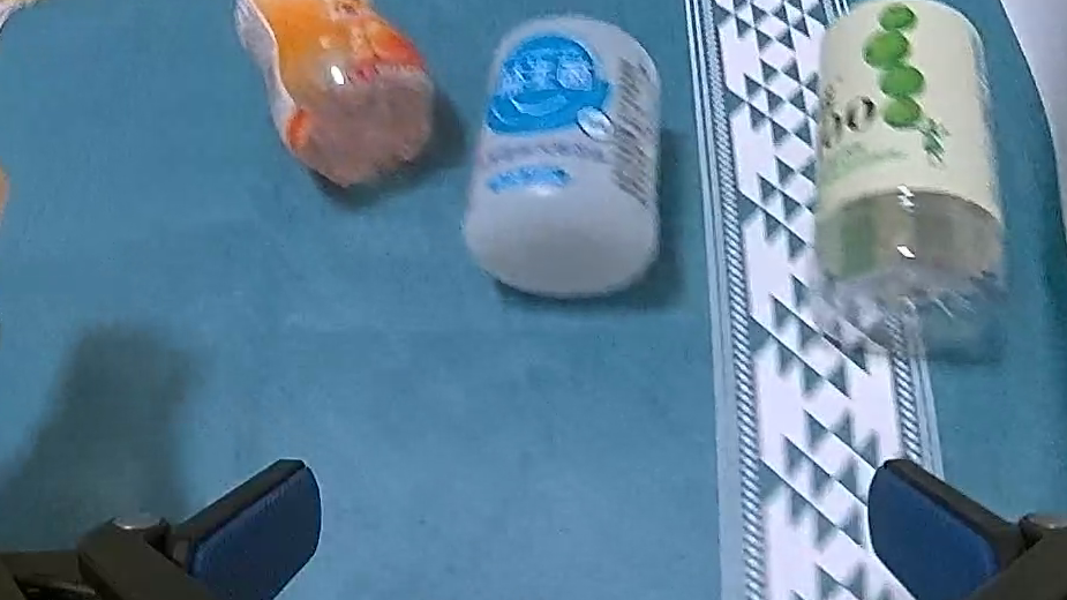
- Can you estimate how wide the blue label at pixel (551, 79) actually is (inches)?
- 1.4 inches
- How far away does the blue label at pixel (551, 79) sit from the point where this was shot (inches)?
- 10.4 inches
